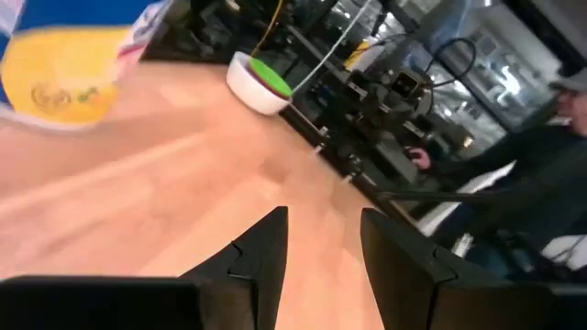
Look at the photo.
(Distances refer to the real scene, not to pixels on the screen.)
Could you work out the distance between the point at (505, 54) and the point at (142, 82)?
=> Somewhere around 378.8 cm.
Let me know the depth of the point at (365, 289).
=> The depth is 45.0 cm.
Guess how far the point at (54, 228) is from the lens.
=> The depth is 21.1 cm.
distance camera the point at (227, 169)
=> The depth is 41.8 cm.
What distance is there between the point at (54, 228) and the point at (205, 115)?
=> It's about 30.8 cm.
